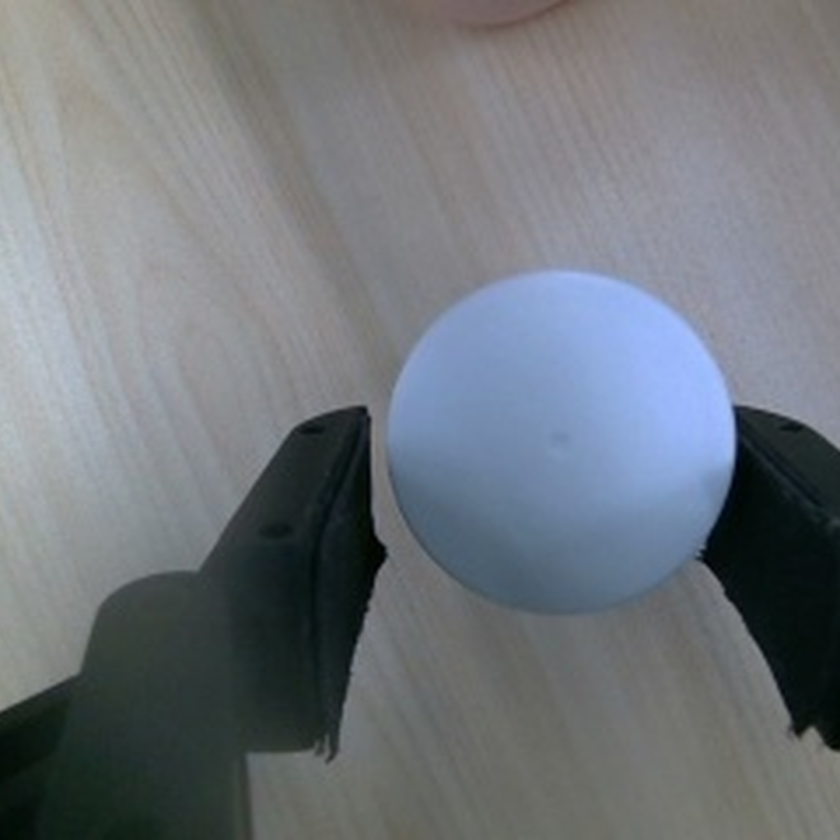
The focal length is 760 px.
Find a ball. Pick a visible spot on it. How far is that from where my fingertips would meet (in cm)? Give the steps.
Where the fingertips would meet: at (534, 478), depth ≈ 11.2 cm
Ball: at (561, 411), depth ≈ 8.0 cm
Ahead = object depth − fingertip depth = 8.0 − 11.2 = -3.2 cm
Right of the fingertips ≈ 0.0 cm
Down from the fingertips ≈ -0.9 cm
Total distance = √(ahead² + right² + down²) = √((-3.2)² + 0.0² + (-0.9)²) = 3.3 cm
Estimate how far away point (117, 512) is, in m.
0.149
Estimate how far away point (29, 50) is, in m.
0.145
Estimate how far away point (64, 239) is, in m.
0.147
